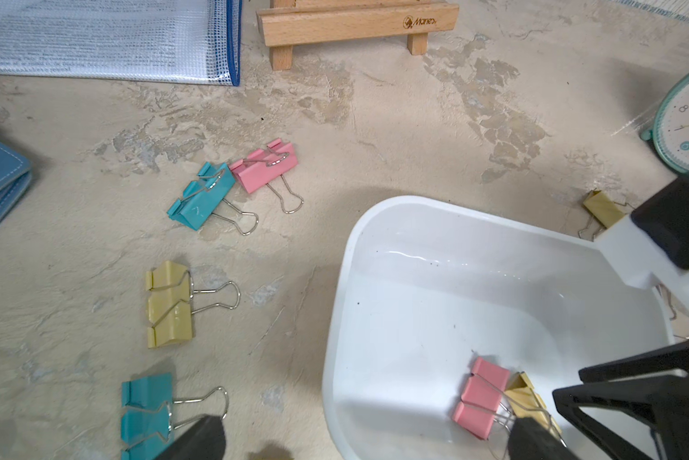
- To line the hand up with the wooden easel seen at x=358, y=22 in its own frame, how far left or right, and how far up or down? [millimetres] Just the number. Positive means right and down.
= -11, -140
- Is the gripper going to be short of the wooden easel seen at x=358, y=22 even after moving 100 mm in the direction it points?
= yes
